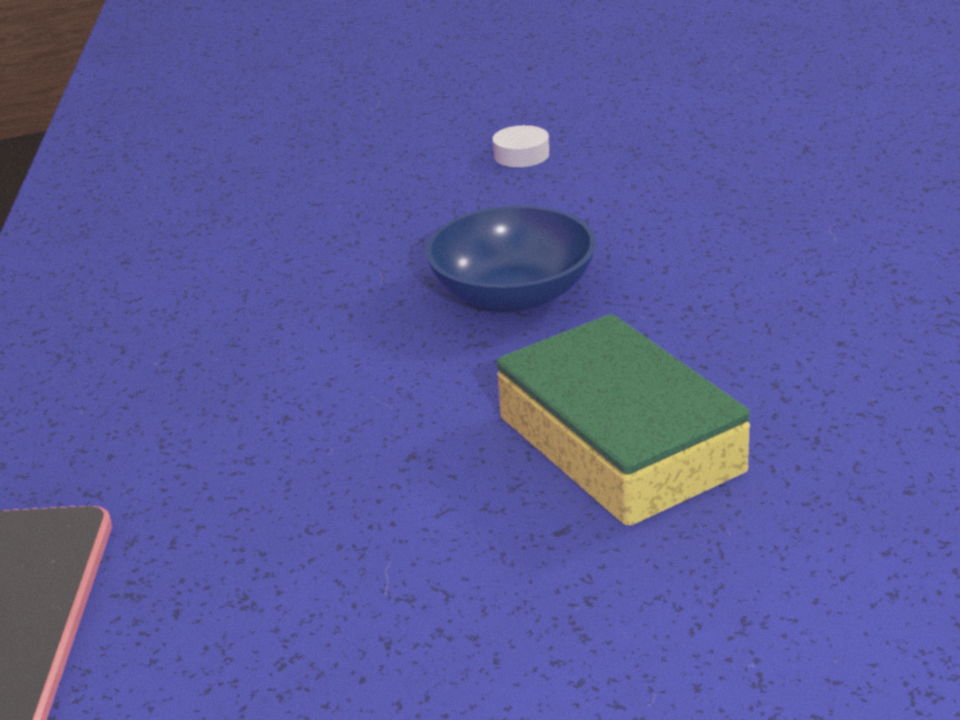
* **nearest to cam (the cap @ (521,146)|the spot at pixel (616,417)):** The spot at pixel (616,417).
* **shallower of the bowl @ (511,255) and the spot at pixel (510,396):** The spot at pixel (510,396).
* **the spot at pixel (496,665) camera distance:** 55.2 centimeters.
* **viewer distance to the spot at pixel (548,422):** 64.2 centimeters.
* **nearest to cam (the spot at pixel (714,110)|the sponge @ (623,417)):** The sponge @ (623,417).
